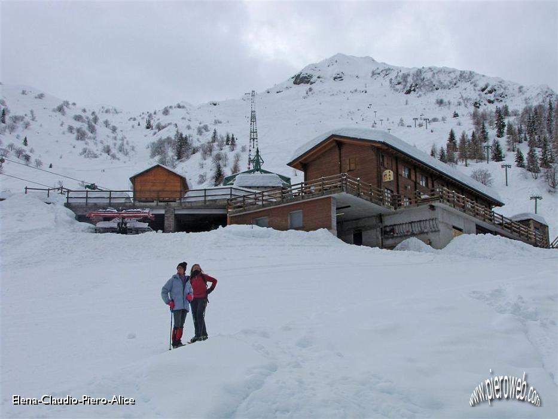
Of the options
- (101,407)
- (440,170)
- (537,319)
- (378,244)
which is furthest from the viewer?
(440,170)

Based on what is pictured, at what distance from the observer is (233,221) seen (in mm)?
30094

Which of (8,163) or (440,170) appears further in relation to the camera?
(8,163)

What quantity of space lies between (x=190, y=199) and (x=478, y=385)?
28177 mm

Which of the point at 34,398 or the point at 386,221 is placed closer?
the point at 34,398

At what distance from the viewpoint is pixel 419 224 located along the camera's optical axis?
90.9 ft

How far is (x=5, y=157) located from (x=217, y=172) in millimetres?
29858

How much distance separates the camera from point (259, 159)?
2000 inches

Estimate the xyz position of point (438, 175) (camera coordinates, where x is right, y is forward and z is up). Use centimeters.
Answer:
(1118, 3534, 238)

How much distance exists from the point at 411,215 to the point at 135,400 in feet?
79.3

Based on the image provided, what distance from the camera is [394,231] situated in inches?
1112

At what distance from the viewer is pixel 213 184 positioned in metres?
73.2

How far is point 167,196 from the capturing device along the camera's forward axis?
36156mm

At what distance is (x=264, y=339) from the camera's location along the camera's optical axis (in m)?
8.23

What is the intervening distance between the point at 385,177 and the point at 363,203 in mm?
2910

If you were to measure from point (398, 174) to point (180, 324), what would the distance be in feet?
78.3

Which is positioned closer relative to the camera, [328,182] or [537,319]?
[537,319]

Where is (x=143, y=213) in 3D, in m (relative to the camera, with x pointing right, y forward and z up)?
(-7.87, 29.14, -0.26)

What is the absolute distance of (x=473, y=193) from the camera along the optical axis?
130 feet

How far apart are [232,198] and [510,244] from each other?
52.9 ft

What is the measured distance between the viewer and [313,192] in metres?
27.2

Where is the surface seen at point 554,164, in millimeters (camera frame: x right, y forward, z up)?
(43247, 78875, 7083)

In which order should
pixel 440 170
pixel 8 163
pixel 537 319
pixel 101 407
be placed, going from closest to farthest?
1. pixel 101 407
2. pixel 537 319
3. pixel 440 170
4. pixel 8 163
